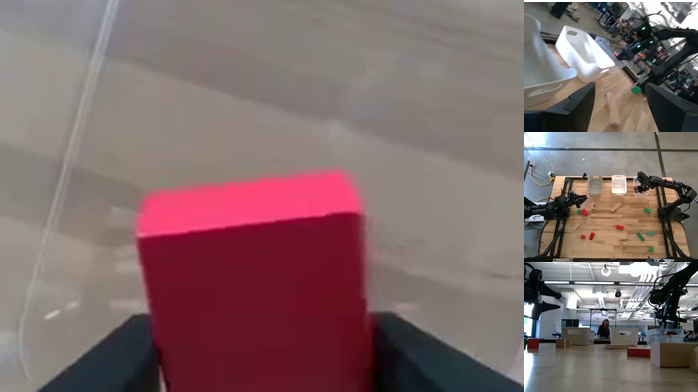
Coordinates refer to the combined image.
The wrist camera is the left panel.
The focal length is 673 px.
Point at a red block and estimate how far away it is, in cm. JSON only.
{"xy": [259, 349], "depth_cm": 9.1}
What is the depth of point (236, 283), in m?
0.087
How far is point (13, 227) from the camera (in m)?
0.170
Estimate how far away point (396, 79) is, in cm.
16.0
